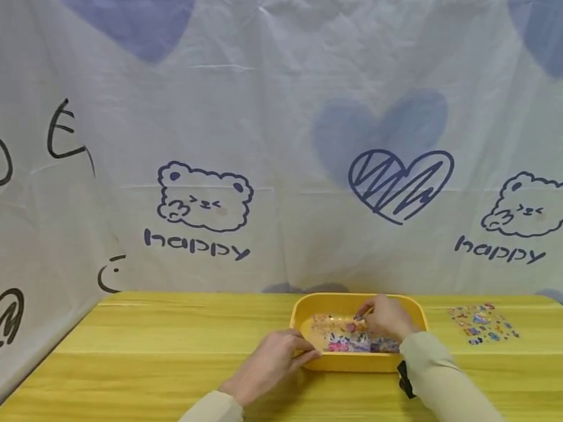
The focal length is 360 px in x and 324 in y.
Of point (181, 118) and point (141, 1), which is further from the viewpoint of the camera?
point (181, 118)

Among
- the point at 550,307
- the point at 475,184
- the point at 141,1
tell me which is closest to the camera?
the point at 141,1

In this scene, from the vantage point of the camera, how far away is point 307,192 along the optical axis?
65.6cm

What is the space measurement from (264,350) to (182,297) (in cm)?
36.6

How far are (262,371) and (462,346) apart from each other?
38.5cm

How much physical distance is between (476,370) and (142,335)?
614 millimetres

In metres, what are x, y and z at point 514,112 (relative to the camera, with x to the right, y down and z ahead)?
(0.376, -0.179, 0.528)

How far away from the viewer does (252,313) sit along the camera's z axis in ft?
2.503

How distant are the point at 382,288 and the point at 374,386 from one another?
26.0 centimetres

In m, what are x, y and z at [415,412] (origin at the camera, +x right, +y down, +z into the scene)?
(0.203, 0.343, 0.507)

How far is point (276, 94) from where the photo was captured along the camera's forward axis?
568mm

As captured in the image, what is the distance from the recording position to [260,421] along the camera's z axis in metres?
0.545

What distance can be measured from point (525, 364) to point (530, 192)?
350 millimetres

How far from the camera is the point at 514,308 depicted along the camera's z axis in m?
0.694

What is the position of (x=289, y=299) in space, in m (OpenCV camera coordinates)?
(0.019, 0.221, 0.803)

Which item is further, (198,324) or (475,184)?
(198,324)

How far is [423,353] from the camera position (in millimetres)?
425

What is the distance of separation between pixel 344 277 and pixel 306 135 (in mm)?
358

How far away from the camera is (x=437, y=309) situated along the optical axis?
722mm

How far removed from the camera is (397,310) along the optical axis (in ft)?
1.804

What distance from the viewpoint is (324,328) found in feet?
2.222

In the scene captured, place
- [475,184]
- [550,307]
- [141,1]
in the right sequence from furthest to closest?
1. [550,307]
2. [475,184]
3. [141,1]

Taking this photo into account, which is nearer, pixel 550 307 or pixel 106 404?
pixel 106 404
